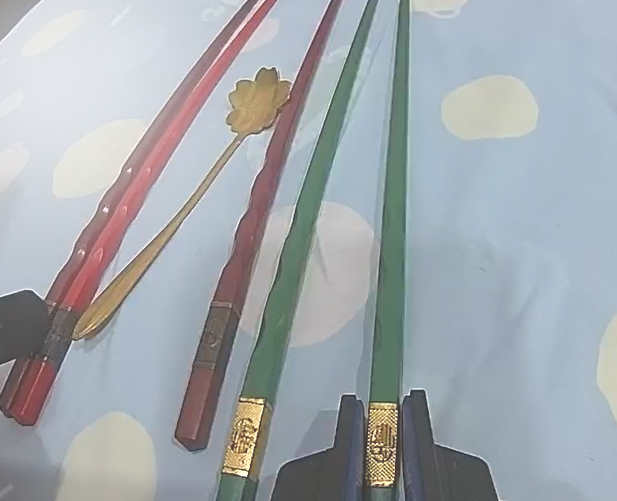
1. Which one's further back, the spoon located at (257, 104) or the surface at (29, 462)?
The spoon located at (257, 104)
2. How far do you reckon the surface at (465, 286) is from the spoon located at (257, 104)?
11.0cm
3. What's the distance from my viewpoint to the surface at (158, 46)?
26.8cm
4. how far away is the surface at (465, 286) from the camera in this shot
13.9cm
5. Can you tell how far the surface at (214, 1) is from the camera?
28.5cm
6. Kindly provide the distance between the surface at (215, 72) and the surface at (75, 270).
10.6cm
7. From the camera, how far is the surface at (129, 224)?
19.0cm
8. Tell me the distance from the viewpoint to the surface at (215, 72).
23.1cm
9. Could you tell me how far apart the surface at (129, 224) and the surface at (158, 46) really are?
12.5cm
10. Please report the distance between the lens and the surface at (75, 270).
17.9cm
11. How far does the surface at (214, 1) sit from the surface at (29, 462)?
24.6cm
